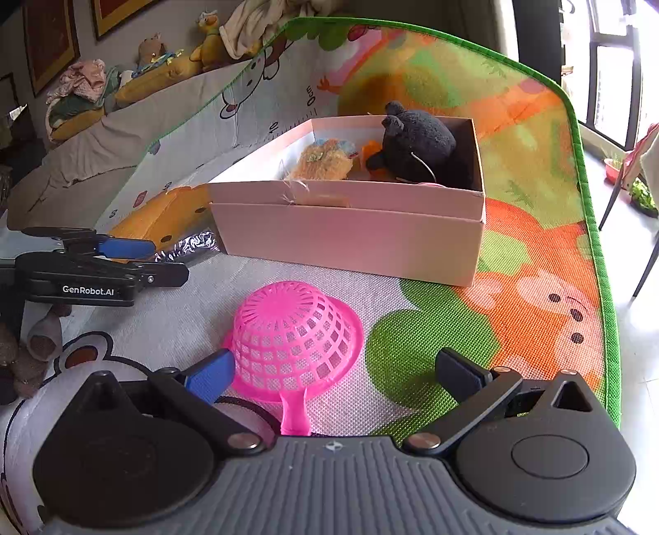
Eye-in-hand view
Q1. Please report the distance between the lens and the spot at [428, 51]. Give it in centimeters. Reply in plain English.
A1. The depth of the spot at [428, 51] is 31.8 cm.

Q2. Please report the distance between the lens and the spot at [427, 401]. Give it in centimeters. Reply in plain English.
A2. The depth of the spot at [427, 401] is 13.3 cm.

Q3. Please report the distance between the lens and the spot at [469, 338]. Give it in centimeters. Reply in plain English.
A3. The depth of the spot at [469, 338] is 15.6 cm.

